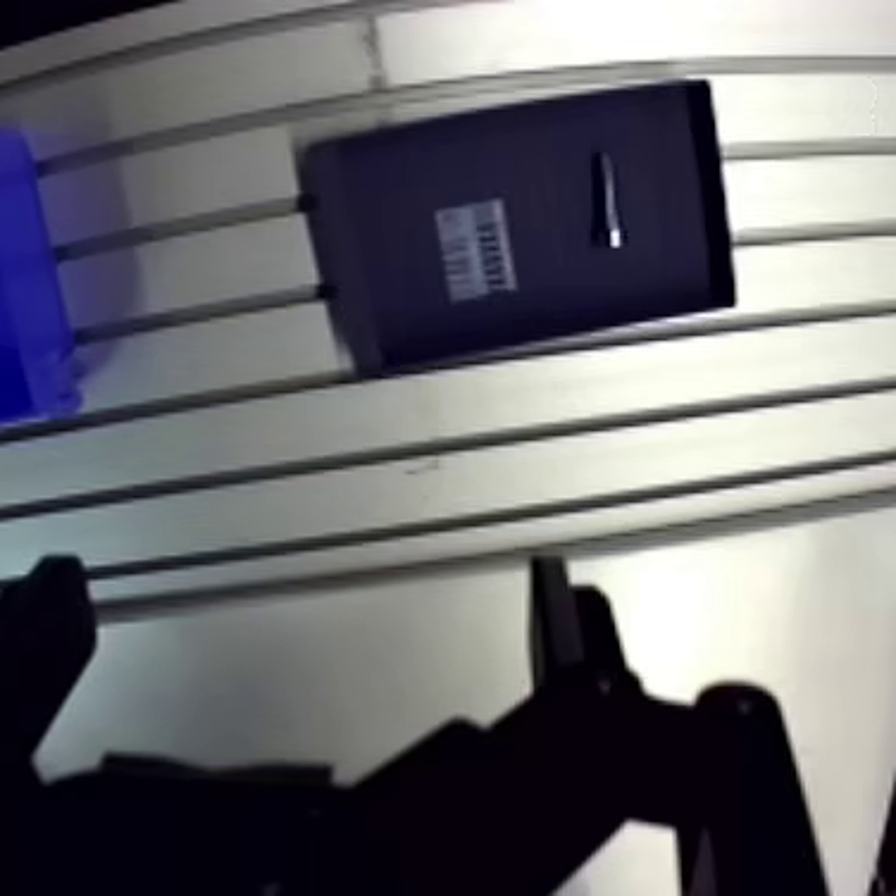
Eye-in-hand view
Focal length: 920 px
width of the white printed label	1.5 inches
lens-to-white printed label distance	18.7 inches
